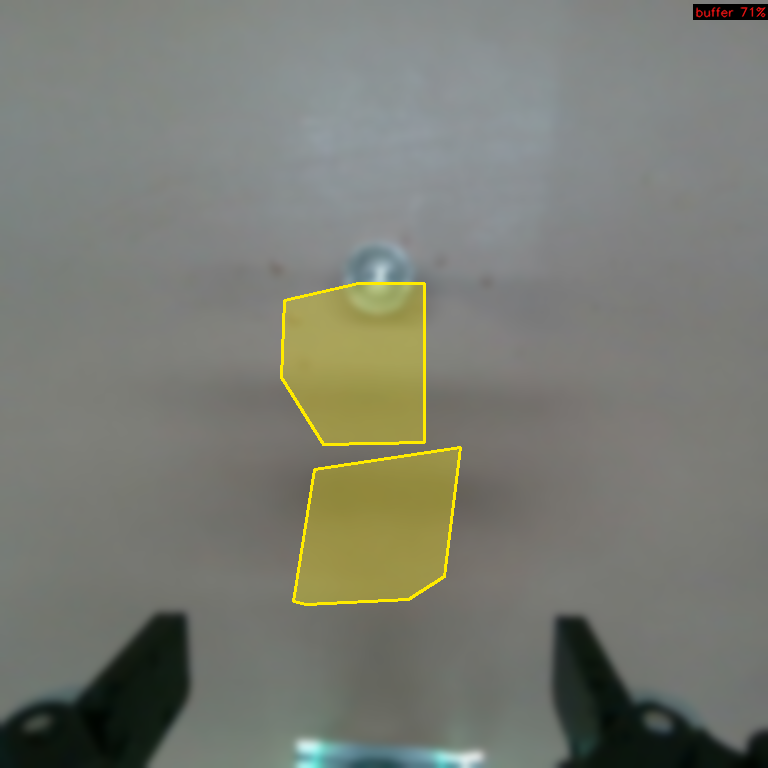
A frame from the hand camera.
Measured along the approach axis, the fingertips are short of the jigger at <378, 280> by 29.1 cm.
